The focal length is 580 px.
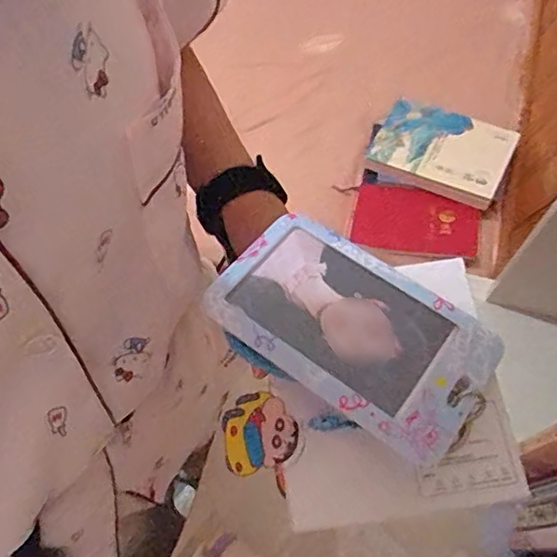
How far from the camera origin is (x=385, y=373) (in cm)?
22.2

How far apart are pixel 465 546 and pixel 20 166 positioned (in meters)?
0.563

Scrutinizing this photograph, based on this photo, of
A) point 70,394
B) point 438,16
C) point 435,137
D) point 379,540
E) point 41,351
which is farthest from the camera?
point 438,16

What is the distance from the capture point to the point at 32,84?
0.201m

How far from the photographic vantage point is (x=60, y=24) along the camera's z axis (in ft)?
0.663

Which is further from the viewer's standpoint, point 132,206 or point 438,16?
point 438,16

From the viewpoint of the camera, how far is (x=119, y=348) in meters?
0.302

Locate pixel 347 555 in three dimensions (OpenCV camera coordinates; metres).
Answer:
(0.072, 0.292, 0.597)

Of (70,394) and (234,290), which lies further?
(70,394)

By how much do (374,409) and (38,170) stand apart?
0.499ft

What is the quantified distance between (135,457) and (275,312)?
250mm

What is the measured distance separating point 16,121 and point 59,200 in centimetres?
3.5

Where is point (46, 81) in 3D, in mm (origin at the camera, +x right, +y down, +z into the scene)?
(-82, -69, 204)

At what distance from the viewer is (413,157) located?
3.529ft

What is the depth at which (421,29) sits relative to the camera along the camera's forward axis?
1.834 metres

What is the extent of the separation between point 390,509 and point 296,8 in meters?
2.270

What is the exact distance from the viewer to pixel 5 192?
0.204 metres

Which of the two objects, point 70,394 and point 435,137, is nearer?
point 70,394

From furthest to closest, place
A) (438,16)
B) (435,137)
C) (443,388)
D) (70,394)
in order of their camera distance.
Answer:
(438,16), (435,137), (70,394), (443,388)

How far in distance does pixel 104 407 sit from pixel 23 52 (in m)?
0.179

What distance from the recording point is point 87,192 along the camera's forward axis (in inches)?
9.26

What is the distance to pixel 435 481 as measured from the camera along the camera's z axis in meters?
0.217

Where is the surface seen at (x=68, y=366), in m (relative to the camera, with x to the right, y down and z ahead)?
(-0.100, 0.042, 0.271)
